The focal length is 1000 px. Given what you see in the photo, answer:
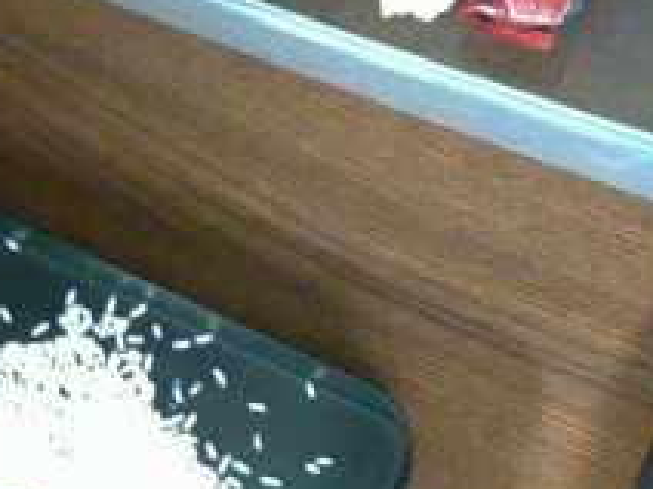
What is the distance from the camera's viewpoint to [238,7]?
0.30m

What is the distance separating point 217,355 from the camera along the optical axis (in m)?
0.38

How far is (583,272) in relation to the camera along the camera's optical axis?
35.9 centimetres

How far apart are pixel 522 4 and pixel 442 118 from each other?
0.169ft

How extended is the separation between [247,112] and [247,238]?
0.05m

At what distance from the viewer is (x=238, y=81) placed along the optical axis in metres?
0.41

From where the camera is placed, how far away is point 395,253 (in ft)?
1.24

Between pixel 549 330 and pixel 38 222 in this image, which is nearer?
pixel 549 330

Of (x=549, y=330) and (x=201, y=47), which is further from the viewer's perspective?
(x=201, y=47)

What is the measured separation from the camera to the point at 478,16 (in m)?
0.37

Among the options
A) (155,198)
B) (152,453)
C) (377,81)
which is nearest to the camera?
(377,81)

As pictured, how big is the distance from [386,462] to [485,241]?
0.09 meters

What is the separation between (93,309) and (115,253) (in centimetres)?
2.3

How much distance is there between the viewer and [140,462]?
380 mm

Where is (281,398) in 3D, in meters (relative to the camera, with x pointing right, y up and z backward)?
(-0.014, -0.055, -0.373)

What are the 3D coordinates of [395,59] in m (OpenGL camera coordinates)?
(0.020, 0.053, -0.288)

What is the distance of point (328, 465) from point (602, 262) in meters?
0.12

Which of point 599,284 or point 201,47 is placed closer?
point 599,284

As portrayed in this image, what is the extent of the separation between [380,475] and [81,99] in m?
0.19

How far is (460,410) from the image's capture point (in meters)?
0.36

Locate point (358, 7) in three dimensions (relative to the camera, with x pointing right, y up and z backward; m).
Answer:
(0.013, 0.095, -0.402)

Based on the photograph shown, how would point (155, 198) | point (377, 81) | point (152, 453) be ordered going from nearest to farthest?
point (377, 81) → point (152, 453) → point (155, 198)

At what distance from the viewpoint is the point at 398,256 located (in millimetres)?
378
